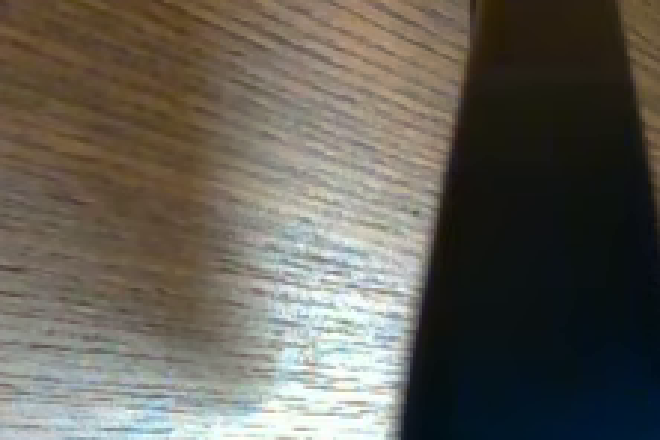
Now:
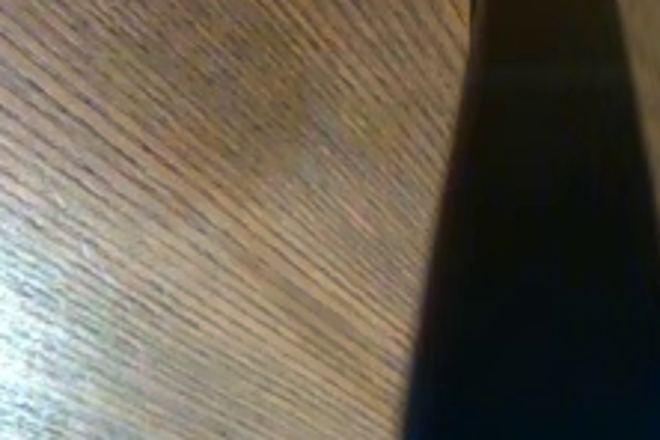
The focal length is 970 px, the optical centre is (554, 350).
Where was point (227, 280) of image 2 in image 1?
out of view
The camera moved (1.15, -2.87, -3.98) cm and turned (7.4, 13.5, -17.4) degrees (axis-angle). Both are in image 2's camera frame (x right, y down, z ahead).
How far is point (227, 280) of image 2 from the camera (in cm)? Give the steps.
Same point in image 1: out of view, so can't triangulate
Depth by eye ≈ 15.4 cm
